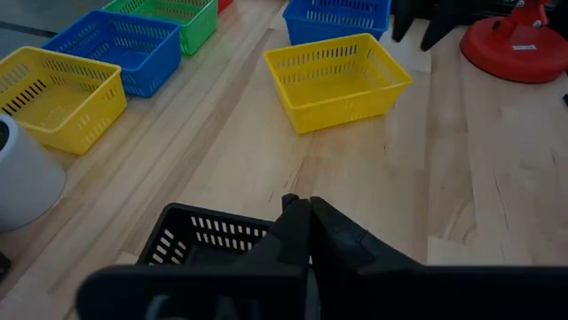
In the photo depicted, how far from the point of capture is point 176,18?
0.55 m

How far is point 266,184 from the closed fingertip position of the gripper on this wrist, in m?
0.21

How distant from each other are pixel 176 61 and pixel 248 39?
5.35 inches

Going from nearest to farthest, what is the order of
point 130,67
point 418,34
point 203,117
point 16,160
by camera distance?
1. point 16,160
2. point 203,117
3. point 130,67
4. point 418,34

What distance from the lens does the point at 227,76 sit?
435 millimetres

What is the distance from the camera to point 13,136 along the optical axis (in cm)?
25.6

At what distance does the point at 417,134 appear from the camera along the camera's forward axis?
36.9 centimetres

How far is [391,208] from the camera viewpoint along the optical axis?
0.30m

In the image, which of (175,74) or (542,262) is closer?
(542,262)

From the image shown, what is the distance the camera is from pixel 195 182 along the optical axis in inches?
12.57

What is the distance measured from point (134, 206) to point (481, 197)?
37.5cm

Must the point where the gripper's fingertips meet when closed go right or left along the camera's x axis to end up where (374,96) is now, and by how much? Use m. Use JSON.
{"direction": "right", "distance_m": 0.097}

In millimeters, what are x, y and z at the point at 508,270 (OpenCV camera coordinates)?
(28, 14, 36)

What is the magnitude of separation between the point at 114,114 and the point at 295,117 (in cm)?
23.2

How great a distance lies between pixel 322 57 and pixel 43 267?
402mm

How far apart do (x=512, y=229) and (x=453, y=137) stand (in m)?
0.13

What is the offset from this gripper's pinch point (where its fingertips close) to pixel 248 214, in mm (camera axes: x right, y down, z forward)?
(-48, 34, 187)

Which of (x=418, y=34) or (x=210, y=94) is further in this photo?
(x=418, y=34)

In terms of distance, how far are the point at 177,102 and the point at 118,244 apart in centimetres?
20.4

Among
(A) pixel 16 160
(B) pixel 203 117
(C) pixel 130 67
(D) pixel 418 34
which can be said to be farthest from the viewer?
(D) pixel 418 34

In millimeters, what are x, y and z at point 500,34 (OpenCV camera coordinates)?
(349, -209, 461)

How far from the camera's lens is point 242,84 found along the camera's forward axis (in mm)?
424

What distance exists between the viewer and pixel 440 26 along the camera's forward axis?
1.055 ft

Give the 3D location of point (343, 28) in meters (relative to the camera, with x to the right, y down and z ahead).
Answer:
(0.087, -0.202, 0.432)

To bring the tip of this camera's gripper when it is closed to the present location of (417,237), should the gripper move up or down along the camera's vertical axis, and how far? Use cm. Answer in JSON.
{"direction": "down", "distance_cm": 5.6}

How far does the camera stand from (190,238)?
0.861ft

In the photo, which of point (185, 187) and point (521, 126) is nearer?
point (185, 187)
